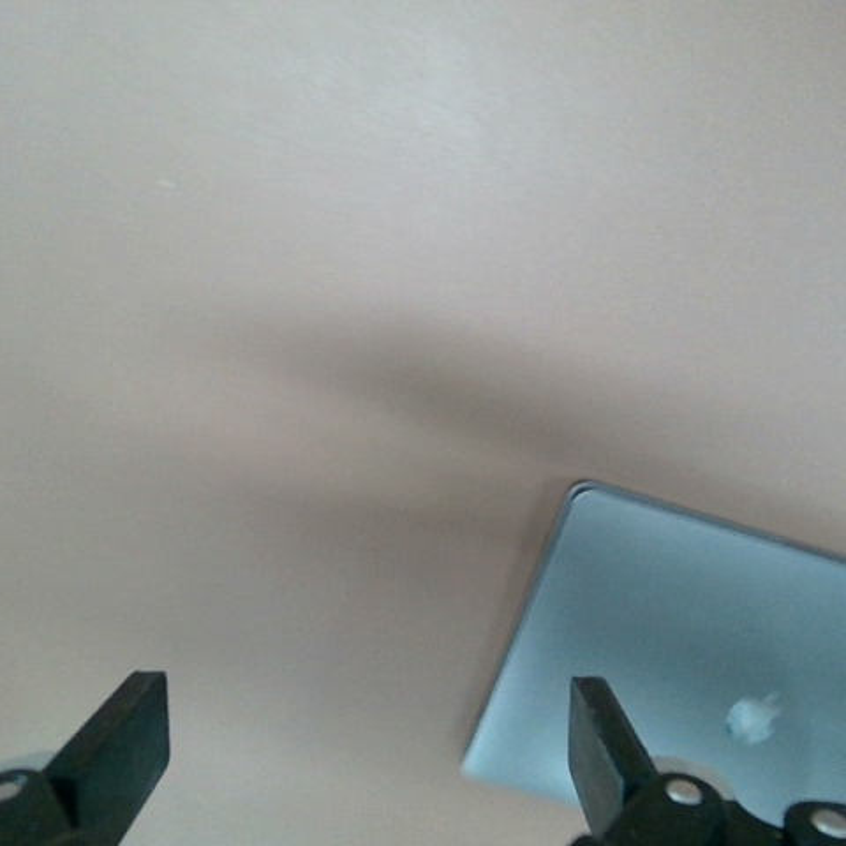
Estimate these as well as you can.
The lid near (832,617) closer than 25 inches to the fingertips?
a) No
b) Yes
b
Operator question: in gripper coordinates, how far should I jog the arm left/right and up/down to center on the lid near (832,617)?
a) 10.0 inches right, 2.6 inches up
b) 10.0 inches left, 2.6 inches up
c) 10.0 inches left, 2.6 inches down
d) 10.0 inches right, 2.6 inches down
d
